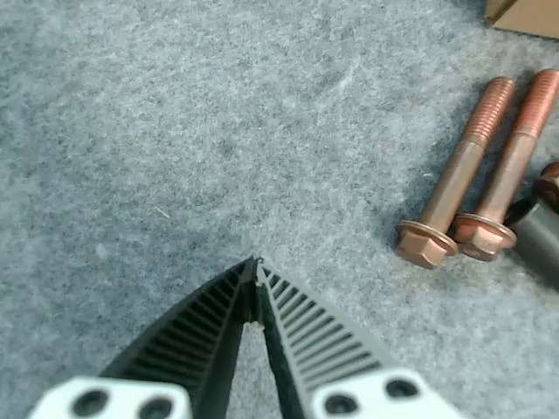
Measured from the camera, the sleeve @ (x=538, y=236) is 12.9 centimeters away.
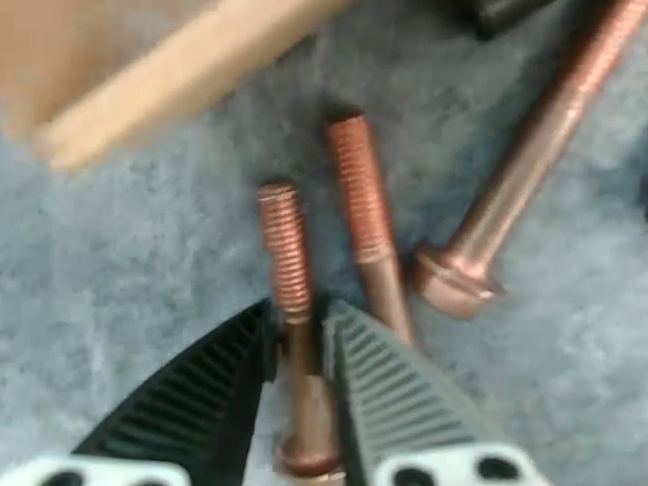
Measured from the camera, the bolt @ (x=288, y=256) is 12.0 centimeters away.
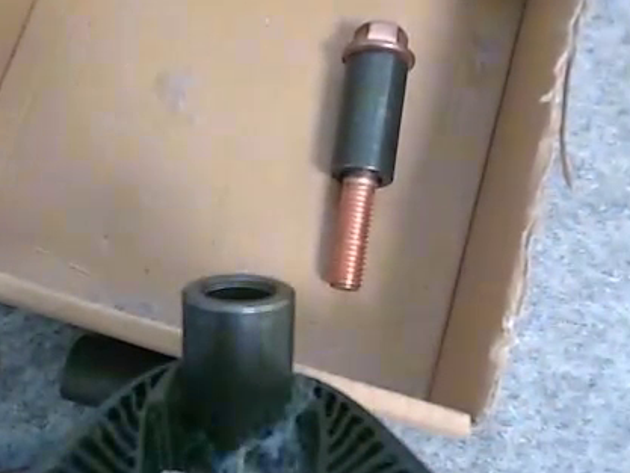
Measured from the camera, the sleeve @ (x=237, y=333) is 10.5 centimeters away.
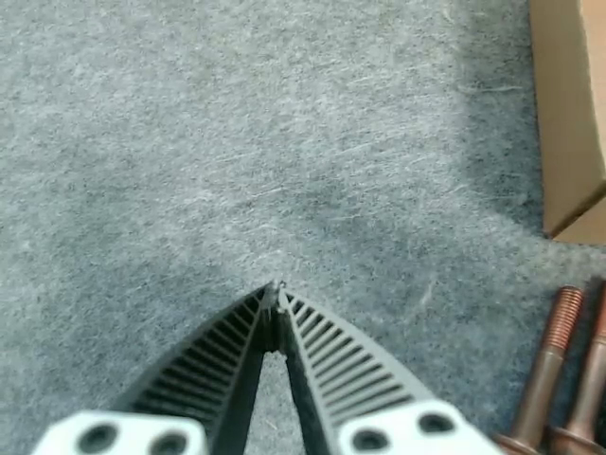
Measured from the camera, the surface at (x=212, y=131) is 23.2 centimeters away.
